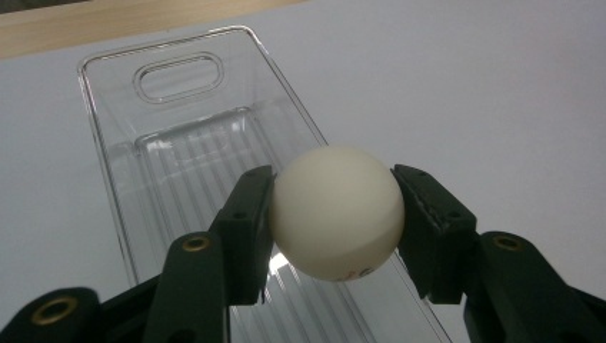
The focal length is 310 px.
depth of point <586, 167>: 28 centimetres
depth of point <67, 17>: 30 centimetres
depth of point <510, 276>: 6 centimetres
